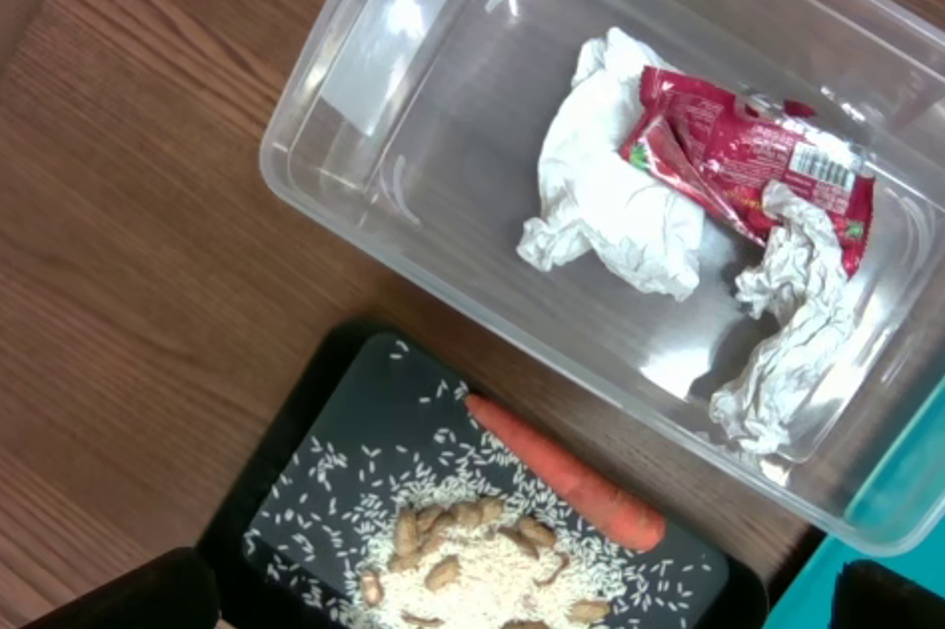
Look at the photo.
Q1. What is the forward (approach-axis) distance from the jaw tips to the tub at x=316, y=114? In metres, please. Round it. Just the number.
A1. 0.23

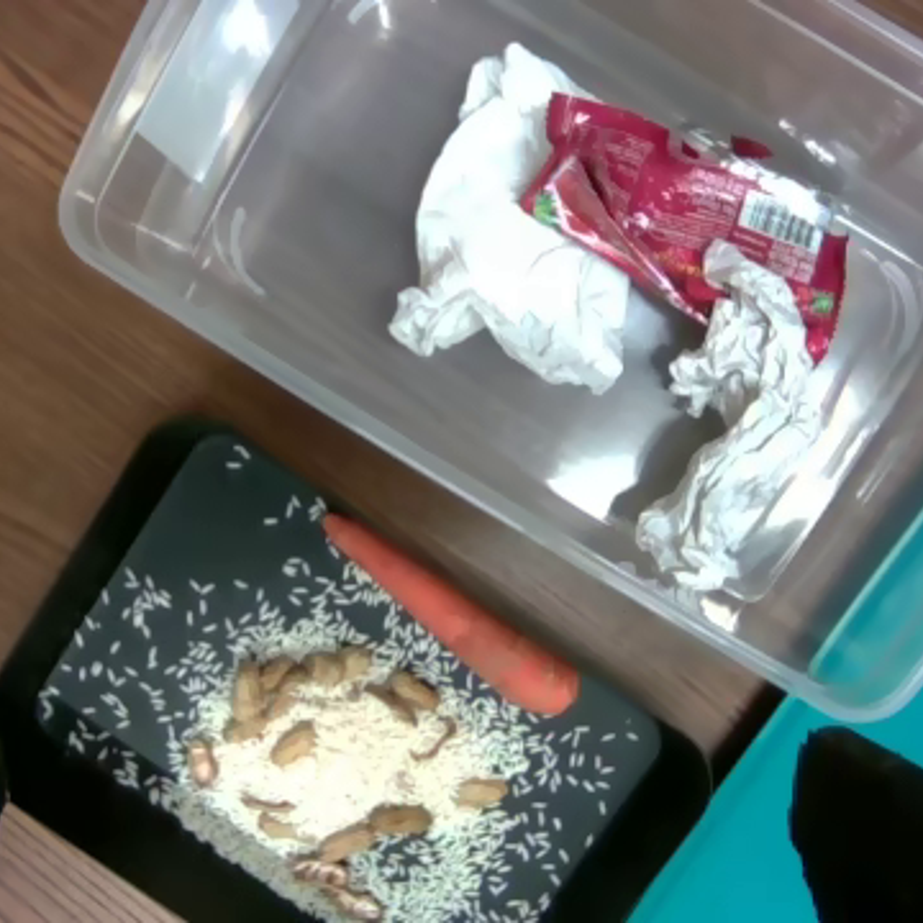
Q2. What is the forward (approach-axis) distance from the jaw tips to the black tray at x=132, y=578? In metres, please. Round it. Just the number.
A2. 0.25

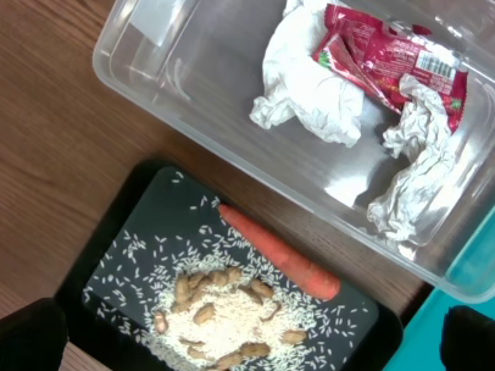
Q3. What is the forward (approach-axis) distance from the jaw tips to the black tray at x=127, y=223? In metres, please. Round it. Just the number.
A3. 0.25

